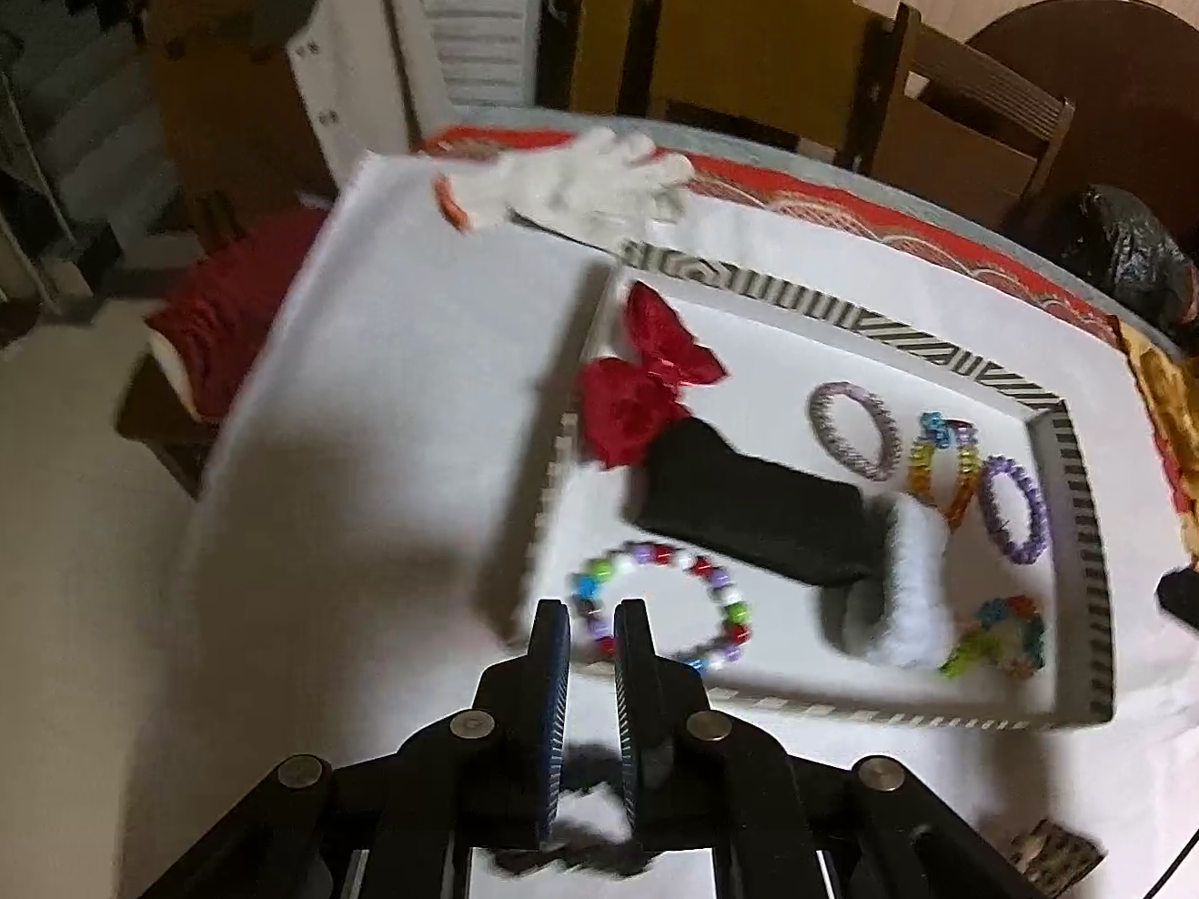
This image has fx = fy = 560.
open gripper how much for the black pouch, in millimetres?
45

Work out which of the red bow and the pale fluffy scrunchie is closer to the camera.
pale fluffy scrunchie

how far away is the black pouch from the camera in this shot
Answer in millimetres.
228

